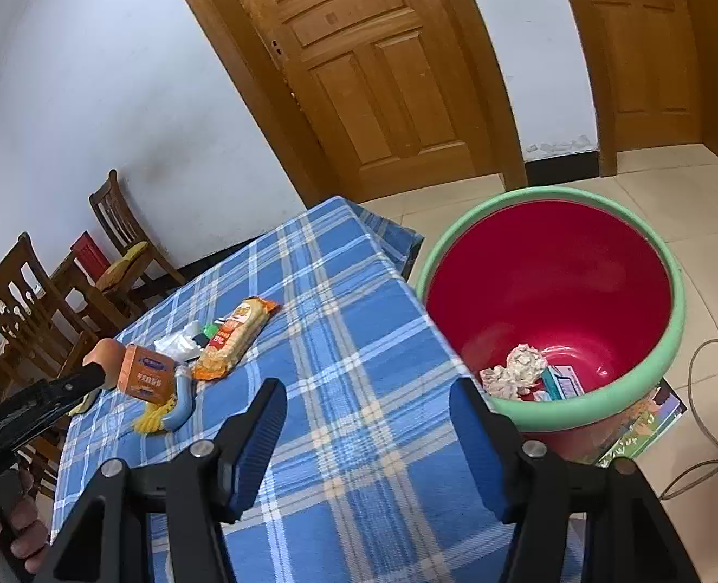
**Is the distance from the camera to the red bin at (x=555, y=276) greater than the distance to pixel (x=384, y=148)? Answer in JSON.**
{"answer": false}

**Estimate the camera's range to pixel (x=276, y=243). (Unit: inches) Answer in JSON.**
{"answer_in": 17.7}

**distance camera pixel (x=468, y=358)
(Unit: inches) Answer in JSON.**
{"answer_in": 15.3}

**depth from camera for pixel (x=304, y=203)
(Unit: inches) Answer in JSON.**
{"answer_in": 58.9}

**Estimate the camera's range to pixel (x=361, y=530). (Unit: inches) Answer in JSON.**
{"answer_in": 5.7}

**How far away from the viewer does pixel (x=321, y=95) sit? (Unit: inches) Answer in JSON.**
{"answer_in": 52.8}

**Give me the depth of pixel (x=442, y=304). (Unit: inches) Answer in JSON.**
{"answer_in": 13.0}

